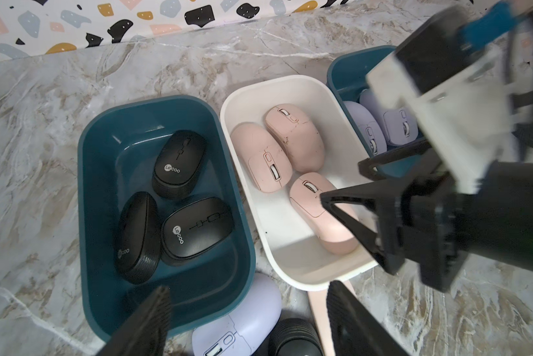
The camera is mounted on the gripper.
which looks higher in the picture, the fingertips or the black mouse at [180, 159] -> the black mouse at [180, 159]
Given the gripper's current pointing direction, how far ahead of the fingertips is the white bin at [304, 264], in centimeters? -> 13.7 centimeters
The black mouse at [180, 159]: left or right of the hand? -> left
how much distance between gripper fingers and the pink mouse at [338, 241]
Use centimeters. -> 21.2 centimeters
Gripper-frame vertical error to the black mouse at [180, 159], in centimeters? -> down: 3.0 centimeters
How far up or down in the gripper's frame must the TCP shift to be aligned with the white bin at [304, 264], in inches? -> down: 5.4 inches
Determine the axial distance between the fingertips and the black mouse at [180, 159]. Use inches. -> 7.9 inches
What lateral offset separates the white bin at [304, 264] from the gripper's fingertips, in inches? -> right: 3.0 inches
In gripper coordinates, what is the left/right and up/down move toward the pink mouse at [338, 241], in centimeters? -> right: 11.5 centimeters, down: 10.6 centimeters
